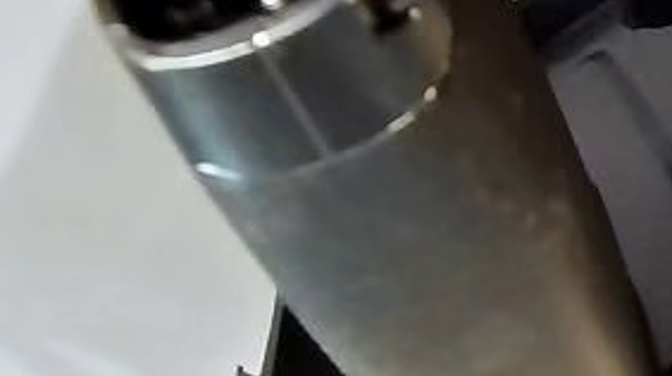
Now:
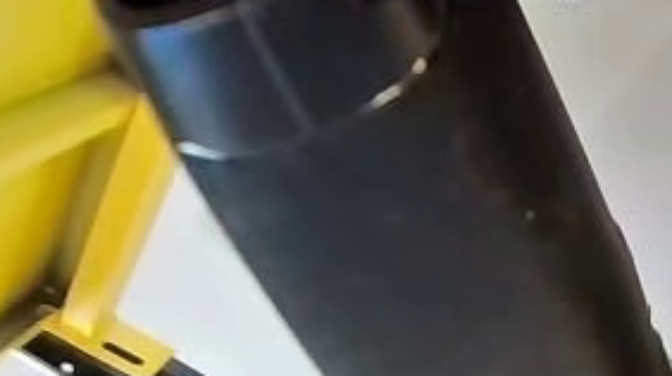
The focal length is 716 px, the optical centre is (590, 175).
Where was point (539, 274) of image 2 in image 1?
on the gripper
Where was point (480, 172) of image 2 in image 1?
on the gripper
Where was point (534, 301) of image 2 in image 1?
on the gripper
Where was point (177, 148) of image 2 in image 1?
on the gripper
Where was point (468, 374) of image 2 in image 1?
on the gripper
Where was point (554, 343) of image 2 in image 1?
on the gripper
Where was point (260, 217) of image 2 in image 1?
on the gripper
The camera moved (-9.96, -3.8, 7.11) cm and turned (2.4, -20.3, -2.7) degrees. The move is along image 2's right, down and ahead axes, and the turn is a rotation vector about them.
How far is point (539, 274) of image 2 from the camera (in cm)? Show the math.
In image 1: it moves with the camera, so can't triangulate
Estimated depth ≈ 6.7 cm
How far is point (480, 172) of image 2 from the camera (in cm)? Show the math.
In image 1: it moves with the camera, so can't triangulate
Estimated depth ≈ 6.0 cm
